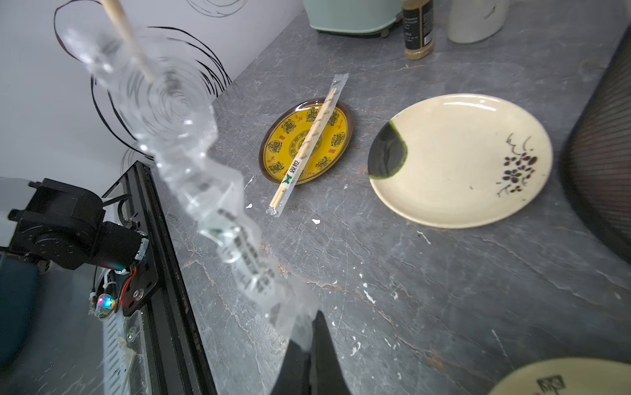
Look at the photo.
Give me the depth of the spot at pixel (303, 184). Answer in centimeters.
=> Approximately 30.4 cm
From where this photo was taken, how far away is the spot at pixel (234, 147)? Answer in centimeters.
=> Approximately 42.5 cm
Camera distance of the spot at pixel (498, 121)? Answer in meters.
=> Approximately 0.221 m
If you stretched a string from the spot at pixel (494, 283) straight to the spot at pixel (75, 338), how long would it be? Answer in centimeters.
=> Approximately 57.4 cm
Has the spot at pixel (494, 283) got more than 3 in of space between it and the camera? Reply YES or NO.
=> YES
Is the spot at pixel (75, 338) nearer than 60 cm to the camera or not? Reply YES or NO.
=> YES
